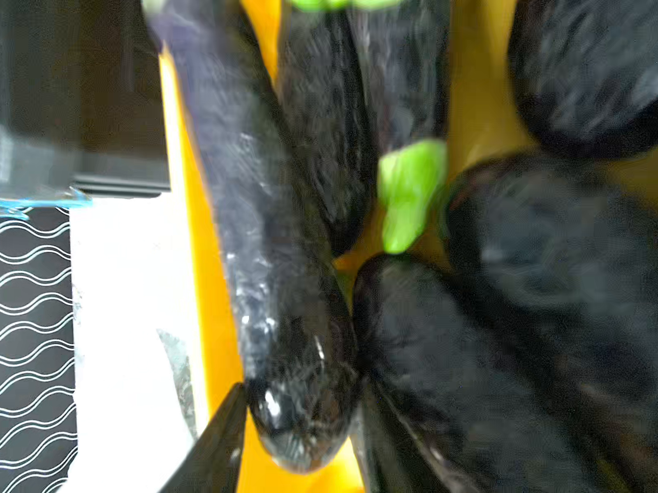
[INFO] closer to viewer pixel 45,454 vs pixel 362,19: pixel 362,19
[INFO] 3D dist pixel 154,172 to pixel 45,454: 63.5 cm
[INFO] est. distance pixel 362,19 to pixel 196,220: 8.2 cm
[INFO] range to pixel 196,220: 9.7 cm
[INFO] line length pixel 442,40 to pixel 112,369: 43.4 cm
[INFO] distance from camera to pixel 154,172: 15.4 cm
